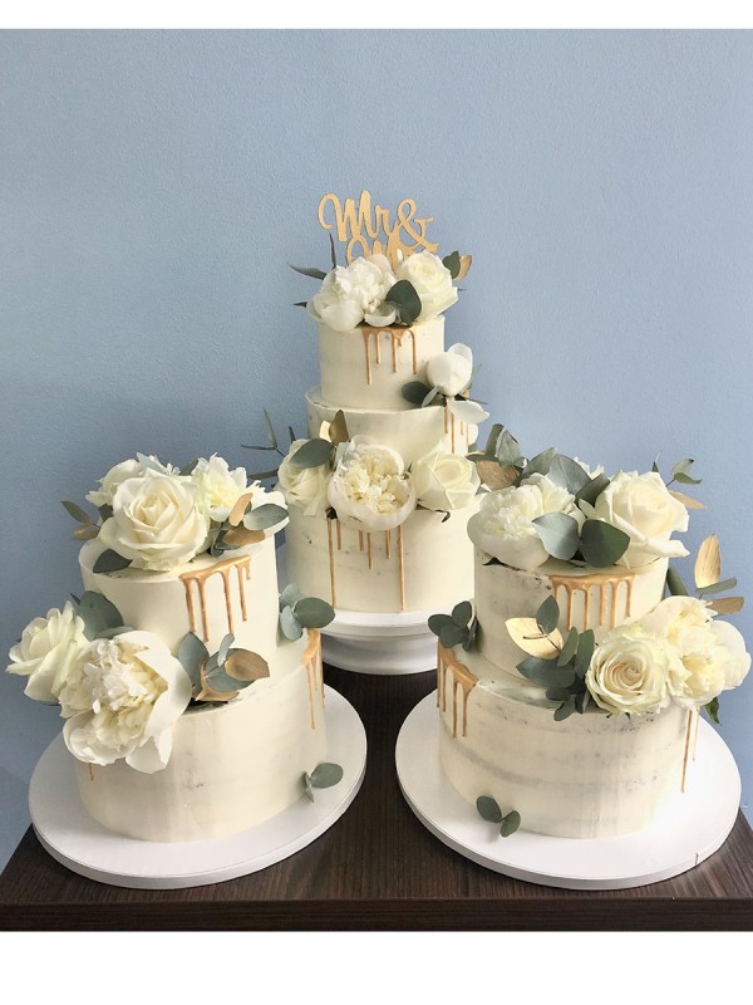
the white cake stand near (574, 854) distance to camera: 1.14 m
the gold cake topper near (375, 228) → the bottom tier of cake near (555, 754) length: 0.64 m
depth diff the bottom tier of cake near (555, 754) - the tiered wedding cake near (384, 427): -0.23 m
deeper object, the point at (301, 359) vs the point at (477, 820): The point at (301, 359)
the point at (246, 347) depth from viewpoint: 1.56 m
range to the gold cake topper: 1.50 m
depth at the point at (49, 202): 1.51 m
